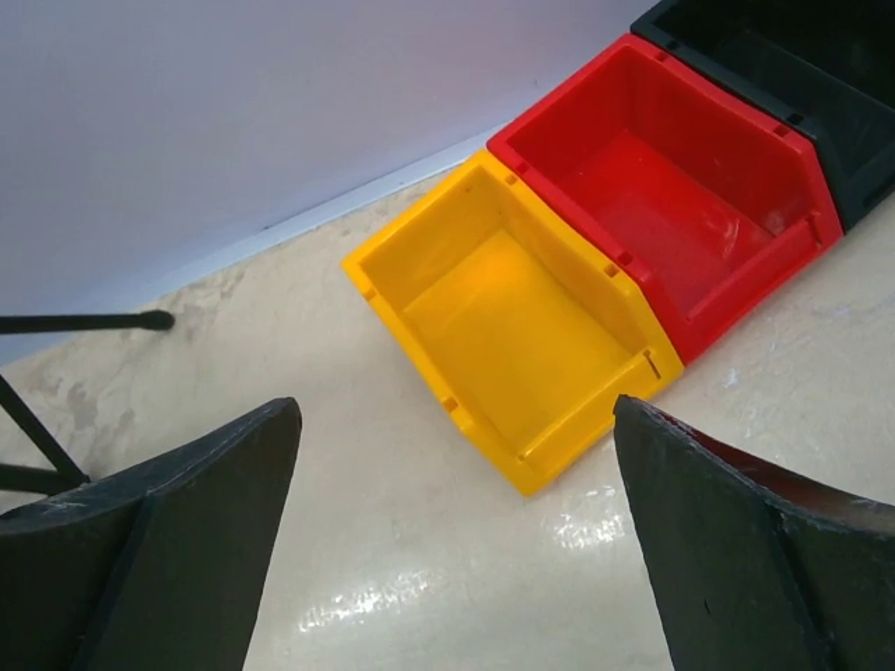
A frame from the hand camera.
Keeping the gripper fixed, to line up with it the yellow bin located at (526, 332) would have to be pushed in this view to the left.
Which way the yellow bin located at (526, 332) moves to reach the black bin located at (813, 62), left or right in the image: right.
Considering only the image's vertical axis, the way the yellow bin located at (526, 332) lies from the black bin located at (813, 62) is down.
